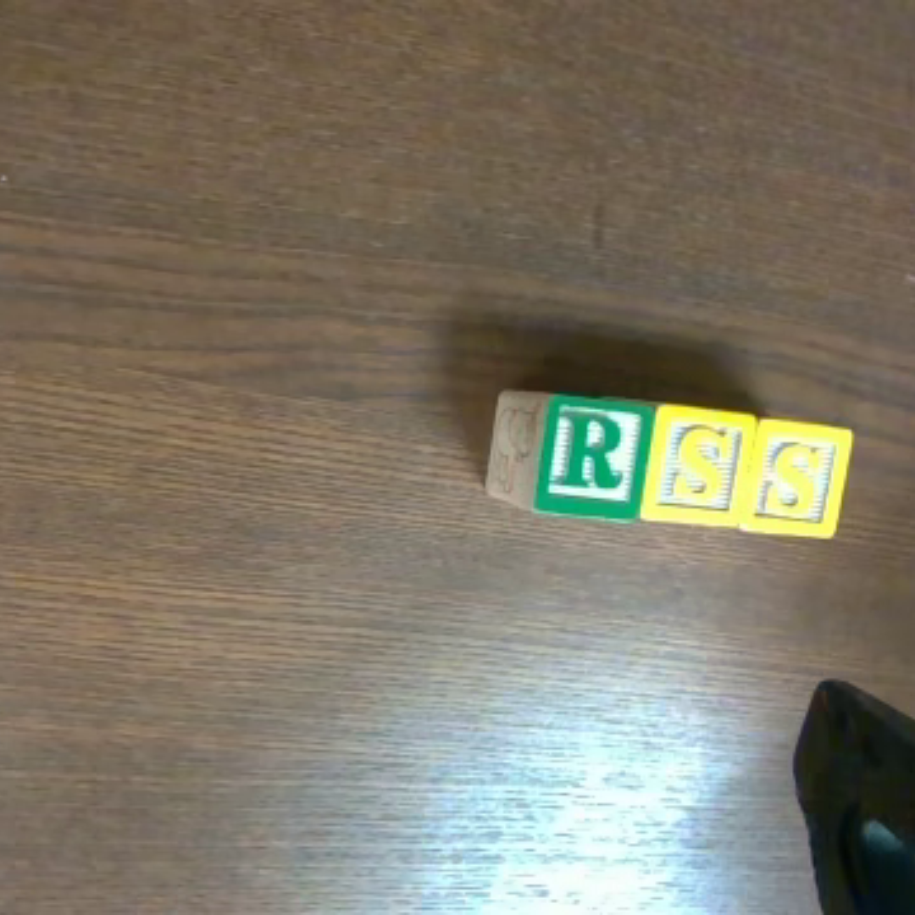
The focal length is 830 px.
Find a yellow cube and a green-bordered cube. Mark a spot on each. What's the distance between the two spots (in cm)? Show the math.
Yellow cube: pixel (794, 474), depth ≈ 22.0 cm
Green-bordered cube: pixel (570, 440), depth ≈ 20.5 cm
Offset across the image ≈ 6.5 cm
Depth offset = 22.0 − 20.5 = 1.5 cm
Distance = √(offset across the image² + depth offset²) = √(6.5² + 1.5²) = 6.7 cm
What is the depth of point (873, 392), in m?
0.259
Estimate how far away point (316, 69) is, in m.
0.212
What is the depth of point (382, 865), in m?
0.243
